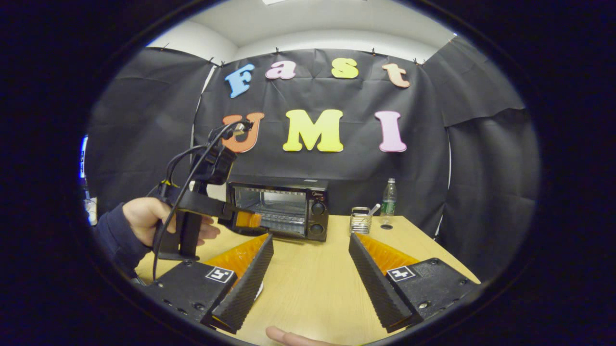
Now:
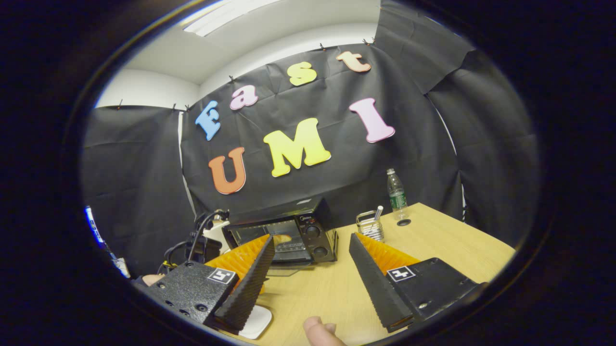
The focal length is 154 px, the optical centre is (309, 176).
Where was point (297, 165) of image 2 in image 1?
[309, 147]
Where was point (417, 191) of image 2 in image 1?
[403, 206]
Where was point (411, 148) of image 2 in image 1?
[412, 168]
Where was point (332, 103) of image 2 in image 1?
[362, 104]
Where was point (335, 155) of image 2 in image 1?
[346, 150]
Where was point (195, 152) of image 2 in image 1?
[213, 104]
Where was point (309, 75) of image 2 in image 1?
[351, 72]
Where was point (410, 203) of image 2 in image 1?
[395, 213]
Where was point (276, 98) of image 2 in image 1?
[312, 81]
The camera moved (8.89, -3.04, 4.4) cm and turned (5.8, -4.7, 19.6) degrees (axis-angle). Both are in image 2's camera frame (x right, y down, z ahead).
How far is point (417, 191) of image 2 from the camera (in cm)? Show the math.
In image 1: (403, 206)
Lens distortion: too large to triangulate
Depth ≈ 66.4 cm
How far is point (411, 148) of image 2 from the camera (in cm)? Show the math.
In image 1: (412, 168)
Lens distortion: too large to triangulate
Depth ≈ 67.7 cm
